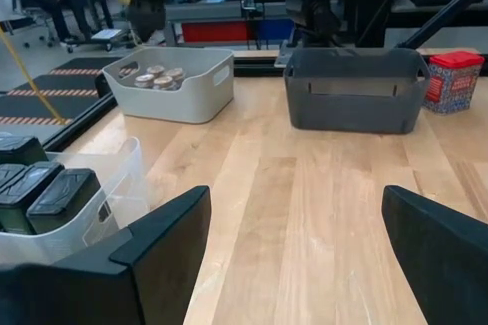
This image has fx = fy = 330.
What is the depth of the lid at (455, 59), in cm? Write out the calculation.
Physical span ~ 7.4 cm
Endpoints: (430, 59), (484, 59)
Span in the image = 484 - 430 = 54 px
Depth = focal length * physical span / span in the image = 330 * 7.4 / 54 = 45.2 cm
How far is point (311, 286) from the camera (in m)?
0.27
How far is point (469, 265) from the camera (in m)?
0.07
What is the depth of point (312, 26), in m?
0.60
